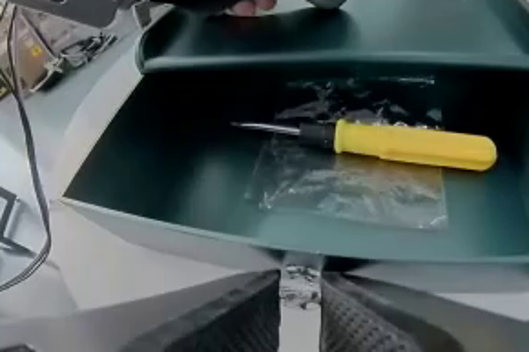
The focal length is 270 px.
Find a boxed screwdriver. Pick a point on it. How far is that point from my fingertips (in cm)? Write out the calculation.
Where the fingertips would meet: pixel (289, 269), depth: about 10.7 cm
Boxed screwdriver: pixel (411, 148), depth: about 15.4 cm
Forward = object depth - fingertip depth = 15.4 - 10.7 = 4.7 cm
Right of the fingertips: about 6.8 cm
Down from the fingertips: about -4.8 cm
Distance = sqrt(forward^2 + right^2 + down^2) = sqrt(4.7^2 + 6.8^2 + (-4.8)^2) = 9.6 cm
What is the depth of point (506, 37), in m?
0.126
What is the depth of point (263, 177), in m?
0.171
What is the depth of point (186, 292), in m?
0.079
